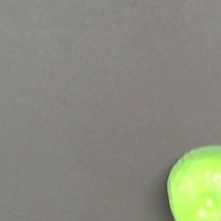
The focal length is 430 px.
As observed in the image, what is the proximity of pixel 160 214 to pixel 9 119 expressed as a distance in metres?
0.163

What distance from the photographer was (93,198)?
1.311ft

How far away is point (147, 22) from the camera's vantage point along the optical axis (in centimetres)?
38.5

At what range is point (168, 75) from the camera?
1.254ft

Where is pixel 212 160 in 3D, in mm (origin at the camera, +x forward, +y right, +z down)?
(326, 79, 39)

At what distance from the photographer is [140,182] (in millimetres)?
390

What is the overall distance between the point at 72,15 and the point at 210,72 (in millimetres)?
131

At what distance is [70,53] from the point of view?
1.313 ft

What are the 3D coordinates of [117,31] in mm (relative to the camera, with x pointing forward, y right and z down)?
(391, 8, -69)

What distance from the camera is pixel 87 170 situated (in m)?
0.400

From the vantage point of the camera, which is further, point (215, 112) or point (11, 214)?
point (11, 214)

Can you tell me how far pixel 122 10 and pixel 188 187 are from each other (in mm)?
168

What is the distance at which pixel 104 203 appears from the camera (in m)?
0.398

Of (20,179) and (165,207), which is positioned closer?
(165,207)

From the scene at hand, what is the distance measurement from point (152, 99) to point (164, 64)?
0.108 ft

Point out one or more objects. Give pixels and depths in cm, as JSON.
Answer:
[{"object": "apple", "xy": [208, 192], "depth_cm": 31.4}]

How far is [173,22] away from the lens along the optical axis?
38.0 cm

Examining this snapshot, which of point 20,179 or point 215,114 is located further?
point 20,179
